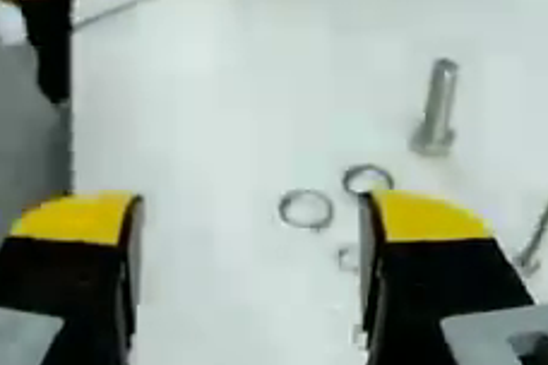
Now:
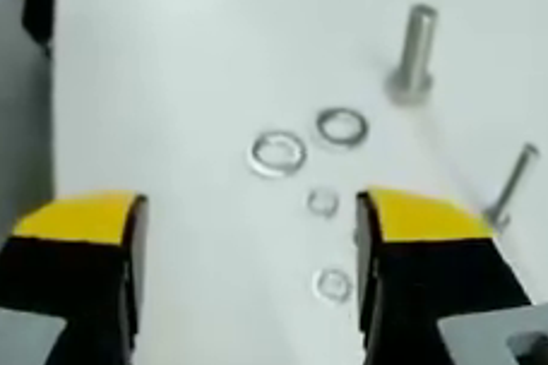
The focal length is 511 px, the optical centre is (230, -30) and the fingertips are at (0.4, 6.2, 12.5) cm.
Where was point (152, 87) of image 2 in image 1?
[170, 147]
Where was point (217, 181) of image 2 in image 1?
[244, 236]
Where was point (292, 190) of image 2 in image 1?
[319, 245]
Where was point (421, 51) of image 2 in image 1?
[444, 105]
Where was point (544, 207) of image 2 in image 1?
out of view
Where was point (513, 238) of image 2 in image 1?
[541, 280]
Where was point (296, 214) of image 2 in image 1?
[324, 268]
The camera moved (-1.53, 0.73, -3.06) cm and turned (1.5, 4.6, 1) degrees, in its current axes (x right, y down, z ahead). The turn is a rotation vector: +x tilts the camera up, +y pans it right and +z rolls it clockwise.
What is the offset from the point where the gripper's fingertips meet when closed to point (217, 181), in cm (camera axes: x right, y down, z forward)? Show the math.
In image 1: (244, 236)
Lens distortion: too large to triangulate
Depth by eye ≈ 26.8 cm
Right of the camera ≈ -0.7 cm
Down from the camera ≈ 11.8 cm
Offset = (right, down, depth) - fingertips = (-0.7, 11.8, 26.8) - (0.4, 6.2, 12.5) = (-1.1, 5.6, 14.3) cm
Between the fingers? no
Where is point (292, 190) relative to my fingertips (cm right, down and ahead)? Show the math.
In image 1: (319, 245)
Lens distortion: too large to triangulate
Depth by eye ≈ 25.9 cm
Right of the camera ≈ 3.4 cm
Down from the camera ≈ 12.1 cm
Offset = (right, down, depth) - fingertips = (3.4, 12.1, 25.9) - (0.4, 6.2, 12.5) = (3.0, 5.9, 13.4) cm
Between the fingers? no
